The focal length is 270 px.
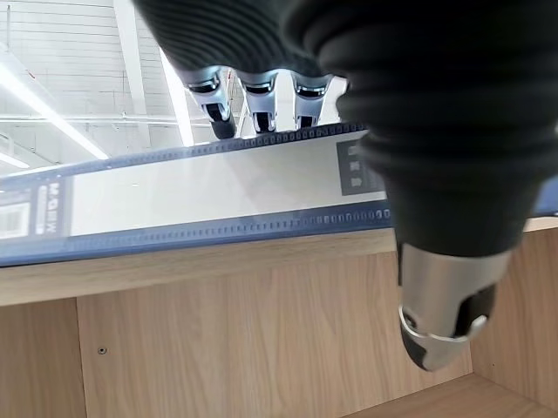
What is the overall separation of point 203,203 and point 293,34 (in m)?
0.061

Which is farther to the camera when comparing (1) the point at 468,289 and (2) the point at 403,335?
(2) the point at 403,335

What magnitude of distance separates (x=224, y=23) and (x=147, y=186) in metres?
0.061

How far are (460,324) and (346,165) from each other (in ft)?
0.197

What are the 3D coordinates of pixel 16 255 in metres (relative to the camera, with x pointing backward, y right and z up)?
(-0.103, -0.102, -0.012)

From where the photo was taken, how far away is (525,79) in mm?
41

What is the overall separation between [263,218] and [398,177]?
0.160 feet

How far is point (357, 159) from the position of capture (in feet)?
0.323

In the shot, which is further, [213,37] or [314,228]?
[314,228]

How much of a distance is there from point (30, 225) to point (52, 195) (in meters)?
0.014

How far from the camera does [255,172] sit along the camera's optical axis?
100 mm

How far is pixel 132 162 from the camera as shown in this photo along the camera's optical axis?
103 mm

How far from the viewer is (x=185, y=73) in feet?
0.334

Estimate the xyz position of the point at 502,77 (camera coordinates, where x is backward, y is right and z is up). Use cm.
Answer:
(-4.2, 3.3, 2.3)

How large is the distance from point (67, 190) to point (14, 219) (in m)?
0.024

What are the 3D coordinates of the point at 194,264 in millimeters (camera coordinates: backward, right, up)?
(-115, -38, -17)

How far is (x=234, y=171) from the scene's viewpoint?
3.98 inches

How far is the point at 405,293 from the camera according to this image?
83 mm

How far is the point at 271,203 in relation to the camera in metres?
0.098

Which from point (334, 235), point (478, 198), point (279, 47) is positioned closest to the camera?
point (478, 198)

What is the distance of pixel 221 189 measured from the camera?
0.100 m

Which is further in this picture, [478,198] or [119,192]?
[119,192]

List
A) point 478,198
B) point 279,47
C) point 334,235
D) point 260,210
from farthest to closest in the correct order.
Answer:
point 334,235 → point 260,210 → point 279,47 → point 478,198
